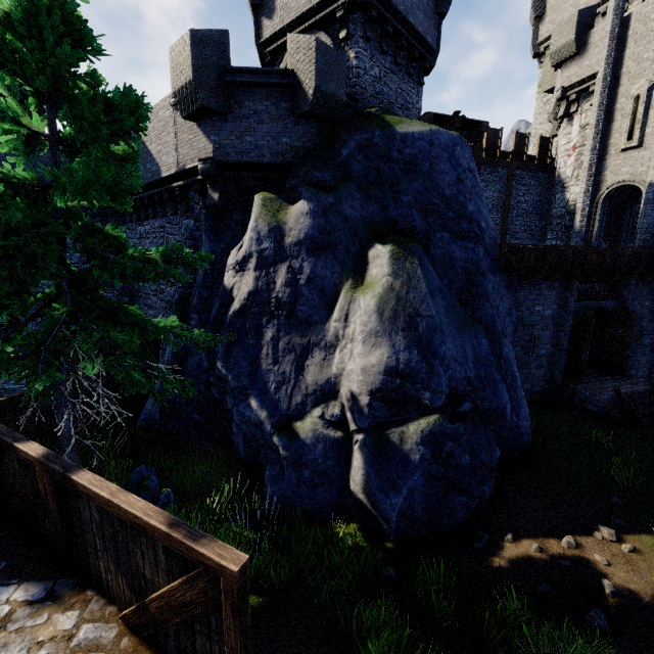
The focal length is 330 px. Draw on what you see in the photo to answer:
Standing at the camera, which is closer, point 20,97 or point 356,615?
point 356,615

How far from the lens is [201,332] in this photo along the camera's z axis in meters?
8.05

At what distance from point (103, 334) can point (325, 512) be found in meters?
5.58

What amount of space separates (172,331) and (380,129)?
8.79 m

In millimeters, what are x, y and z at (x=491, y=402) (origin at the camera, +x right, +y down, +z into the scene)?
(3964, 1815, 7902)

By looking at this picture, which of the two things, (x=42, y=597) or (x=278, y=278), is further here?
(x=278, y=278)

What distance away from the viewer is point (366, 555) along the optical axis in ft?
20.1

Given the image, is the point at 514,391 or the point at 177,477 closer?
the point at 177,477

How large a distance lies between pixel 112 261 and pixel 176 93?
695cm

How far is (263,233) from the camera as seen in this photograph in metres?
8.77

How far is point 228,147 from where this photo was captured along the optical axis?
10.1 meters

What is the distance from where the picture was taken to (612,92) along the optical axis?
15.6m

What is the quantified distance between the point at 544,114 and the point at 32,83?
28.8 meters

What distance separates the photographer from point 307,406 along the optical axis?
760 centimetres

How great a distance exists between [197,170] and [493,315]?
34.2 feet

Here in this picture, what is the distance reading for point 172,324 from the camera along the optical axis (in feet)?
24.5

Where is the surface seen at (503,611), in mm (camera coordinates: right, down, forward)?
(2706, 4369, 5020)

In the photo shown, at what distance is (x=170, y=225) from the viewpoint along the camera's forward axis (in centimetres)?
1365

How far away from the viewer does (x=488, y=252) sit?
34.5ft

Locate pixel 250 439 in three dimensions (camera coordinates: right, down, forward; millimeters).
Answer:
(-1858, 2756, 7980)

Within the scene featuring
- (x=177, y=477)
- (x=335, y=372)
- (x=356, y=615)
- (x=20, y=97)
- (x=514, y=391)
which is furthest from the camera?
(x=20, y=97)

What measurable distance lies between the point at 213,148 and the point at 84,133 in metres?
4.92

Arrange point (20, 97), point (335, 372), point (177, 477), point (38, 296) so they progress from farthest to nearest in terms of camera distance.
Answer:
point (20, 97) > point (177, 477) > point (335, 372) > point (38, 296)
